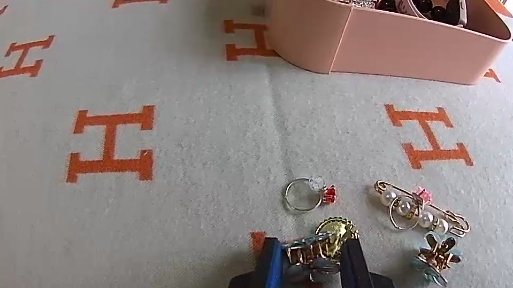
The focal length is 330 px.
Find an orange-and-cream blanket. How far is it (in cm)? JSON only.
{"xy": [147, 232], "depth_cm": 12.3}
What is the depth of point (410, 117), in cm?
18.8
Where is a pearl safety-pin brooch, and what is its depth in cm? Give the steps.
Pixel: (415, 211)
Edge pixels: (419, 225), (424, 188)
Apparent size = √((424 − 419)² + (225 − 188)²) = 37 px
Real size ≈ 1.8 cm
Distance = focal length × real size / apparent size = 330 × 1.8 / 37 = 16.1 cm
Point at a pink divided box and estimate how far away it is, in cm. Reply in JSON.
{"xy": [388, 45], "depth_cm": 18.0}
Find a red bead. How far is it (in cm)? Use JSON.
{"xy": [330, 194], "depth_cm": 14.6}
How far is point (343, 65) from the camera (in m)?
0.19
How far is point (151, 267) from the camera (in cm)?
11.6
